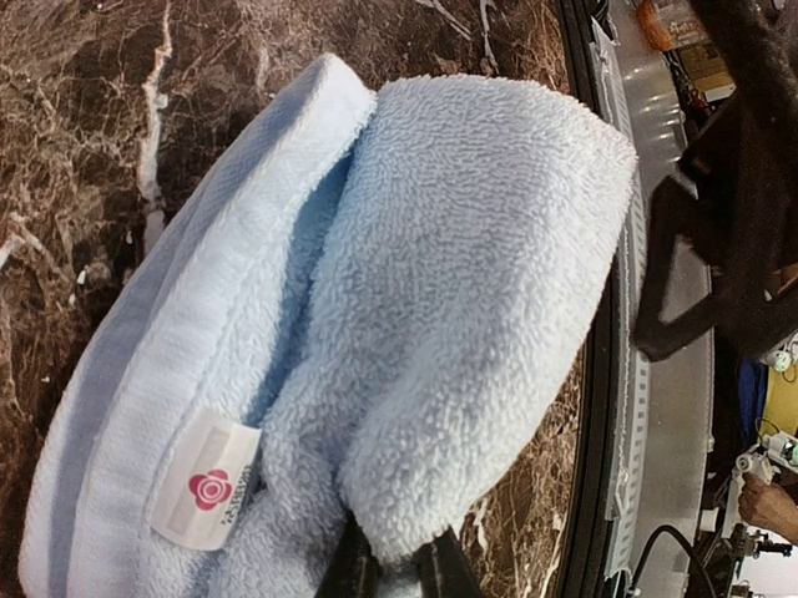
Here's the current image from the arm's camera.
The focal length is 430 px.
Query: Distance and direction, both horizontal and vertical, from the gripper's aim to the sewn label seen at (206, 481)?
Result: Left: 3.9 centimetres, up: 2.3 centimetres
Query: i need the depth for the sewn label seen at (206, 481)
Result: About 7.6 centimetres
